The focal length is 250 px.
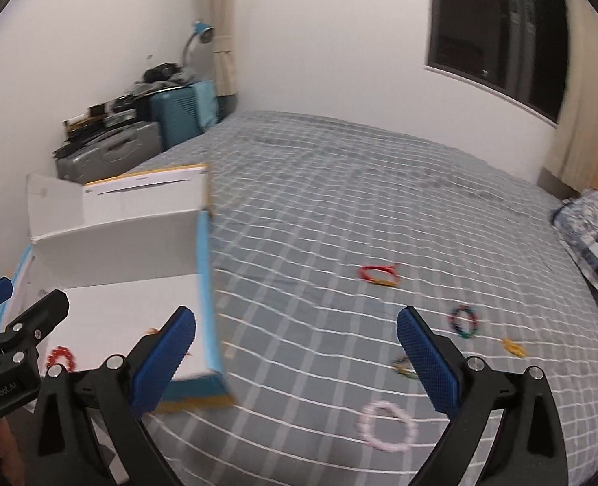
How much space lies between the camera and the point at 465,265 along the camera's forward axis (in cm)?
47.0

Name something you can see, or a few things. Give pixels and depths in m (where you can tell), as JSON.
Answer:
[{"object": "grey checked bed cover", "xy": [332, 203], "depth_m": 0.632}, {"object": "box", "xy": [121, 248], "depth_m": 0.317}, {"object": "multicoloured bead bracelet", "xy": [463, 322]}, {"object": "dark window", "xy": [495, 36]}, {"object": "red bracelet", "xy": [380, 274]}, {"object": "pale pink bead bracelet", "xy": [385, 425]}]

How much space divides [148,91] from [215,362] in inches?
45.18

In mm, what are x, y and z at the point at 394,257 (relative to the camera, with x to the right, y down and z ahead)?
(190, 28, 474)

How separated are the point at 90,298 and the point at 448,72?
4.752ft

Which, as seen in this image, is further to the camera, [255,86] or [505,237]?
[255,86]

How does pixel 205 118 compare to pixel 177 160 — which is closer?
pixel 177 160

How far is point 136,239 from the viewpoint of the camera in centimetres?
31.8

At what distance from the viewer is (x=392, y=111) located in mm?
1012

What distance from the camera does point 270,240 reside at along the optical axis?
1.572 ft

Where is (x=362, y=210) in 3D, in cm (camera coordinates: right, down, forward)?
(16.0, -8.1, 61.5)

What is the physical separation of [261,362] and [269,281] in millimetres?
136

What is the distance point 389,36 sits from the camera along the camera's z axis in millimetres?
795

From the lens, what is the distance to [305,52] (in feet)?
3.16

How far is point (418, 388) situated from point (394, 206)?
0.49 m

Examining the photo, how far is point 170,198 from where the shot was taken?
516 millimetres

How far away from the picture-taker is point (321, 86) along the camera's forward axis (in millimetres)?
1049

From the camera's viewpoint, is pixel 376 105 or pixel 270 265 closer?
pixel 270 265
